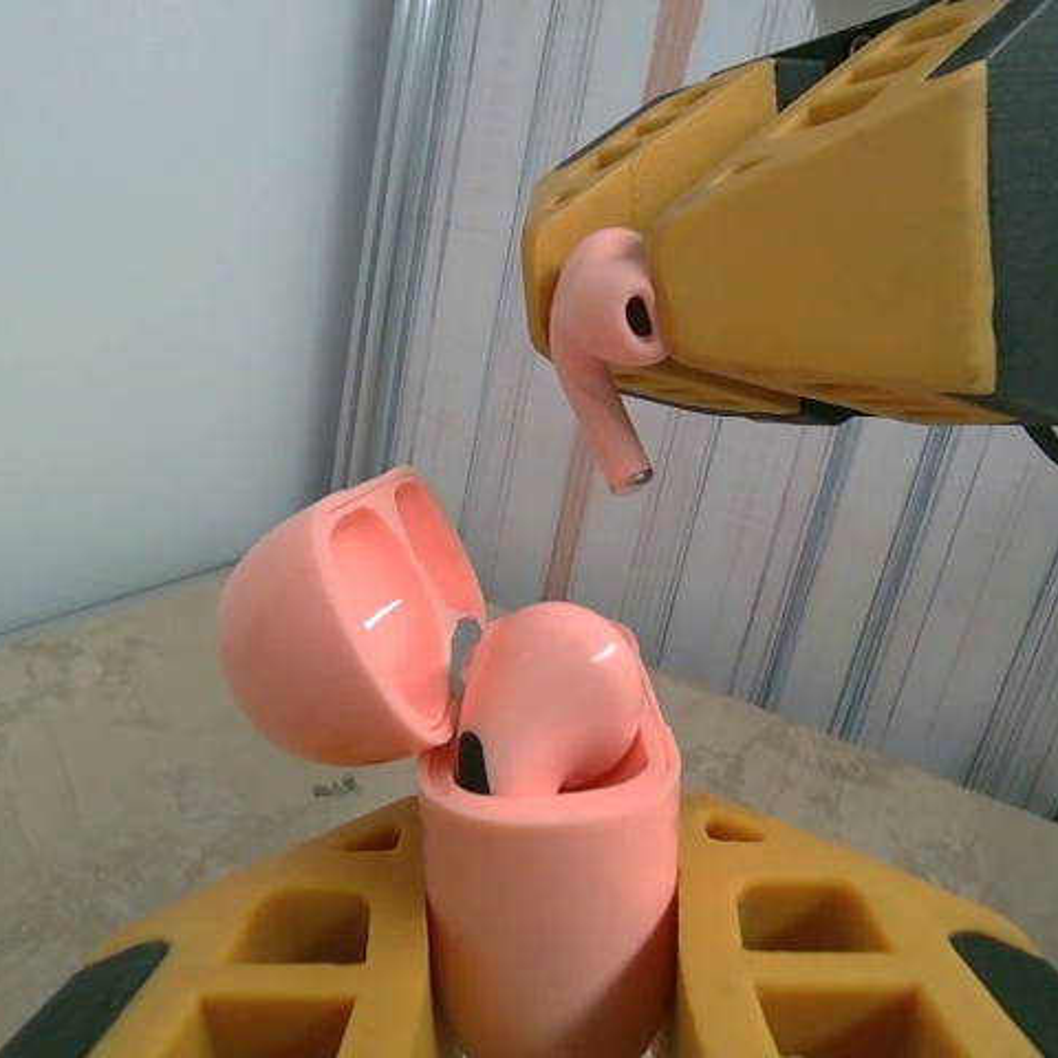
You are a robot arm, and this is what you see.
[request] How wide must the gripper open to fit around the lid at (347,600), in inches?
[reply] ~0.9 in
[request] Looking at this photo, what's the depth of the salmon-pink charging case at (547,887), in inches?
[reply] ~2.4 in
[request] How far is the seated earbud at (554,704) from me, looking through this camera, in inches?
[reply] ~2.7 in
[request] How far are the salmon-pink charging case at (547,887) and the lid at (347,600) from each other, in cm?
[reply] ~2.6 cm
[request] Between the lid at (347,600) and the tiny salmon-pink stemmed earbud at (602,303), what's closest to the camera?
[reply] the lid
